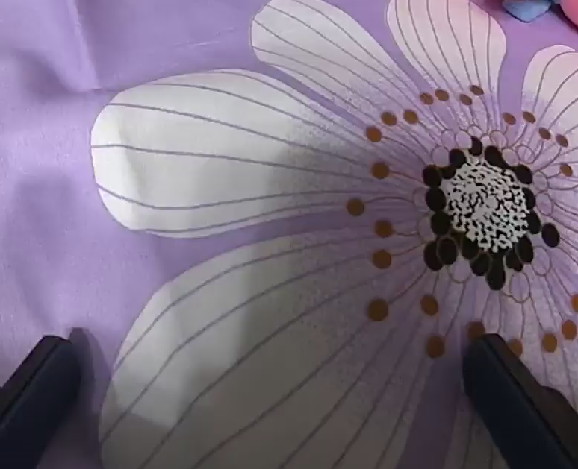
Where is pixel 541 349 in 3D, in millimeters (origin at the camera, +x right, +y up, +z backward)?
(68, -32, -107)

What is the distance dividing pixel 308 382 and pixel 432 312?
0.037 m

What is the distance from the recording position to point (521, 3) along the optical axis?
0.194m

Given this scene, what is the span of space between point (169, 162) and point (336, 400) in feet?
0.263

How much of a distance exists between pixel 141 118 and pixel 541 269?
128 millimetres

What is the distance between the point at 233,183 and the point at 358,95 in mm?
59

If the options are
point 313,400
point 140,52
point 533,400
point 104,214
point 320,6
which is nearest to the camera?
point 533,400

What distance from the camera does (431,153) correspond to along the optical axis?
0.467ft

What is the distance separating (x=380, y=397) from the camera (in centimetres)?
10.2

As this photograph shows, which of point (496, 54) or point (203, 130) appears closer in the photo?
point (203, 130)

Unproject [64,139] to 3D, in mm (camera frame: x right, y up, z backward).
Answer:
(-71, 30, -130)

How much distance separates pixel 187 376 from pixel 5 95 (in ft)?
0.427

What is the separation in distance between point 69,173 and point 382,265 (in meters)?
0.096

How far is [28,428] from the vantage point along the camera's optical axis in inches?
3.02

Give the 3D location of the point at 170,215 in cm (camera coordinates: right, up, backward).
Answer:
(-3.3, 0.5, -12.4)

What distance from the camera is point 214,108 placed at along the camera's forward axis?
139 millimetres

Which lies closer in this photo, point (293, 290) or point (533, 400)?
point (533, 400)

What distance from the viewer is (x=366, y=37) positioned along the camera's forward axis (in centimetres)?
17.8

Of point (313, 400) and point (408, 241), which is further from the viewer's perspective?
point (408, 241)

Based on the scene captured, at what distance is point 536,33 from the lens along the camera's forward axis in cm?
19.1

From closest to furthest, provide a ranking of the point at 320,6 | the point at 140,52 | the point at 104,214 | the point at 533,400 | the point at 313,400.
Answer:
the point at 533,400
the point at 313,400
the point at 104,214
the point at 140,52
the point at 320,6

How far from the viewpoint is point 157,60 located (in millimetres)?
166

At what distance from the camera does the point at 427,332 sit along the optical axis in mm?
111
